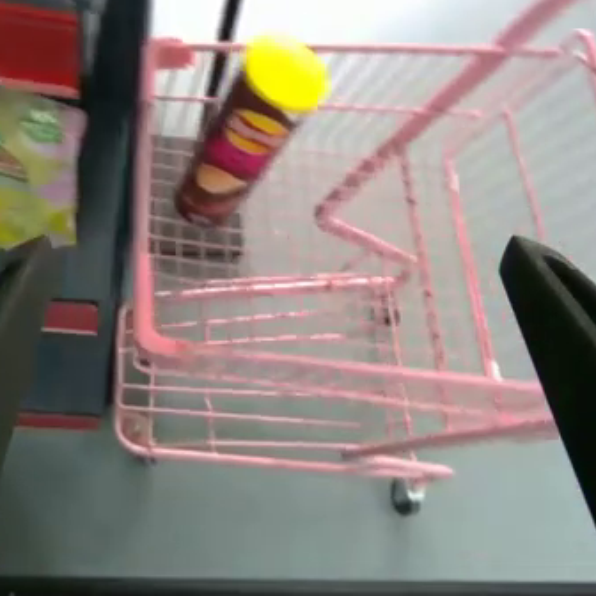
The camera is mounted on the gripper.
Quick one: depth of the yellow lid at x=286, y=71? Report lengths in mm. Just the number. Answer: 446
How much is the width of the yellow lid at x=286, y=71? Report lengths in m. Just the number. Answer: 0.064
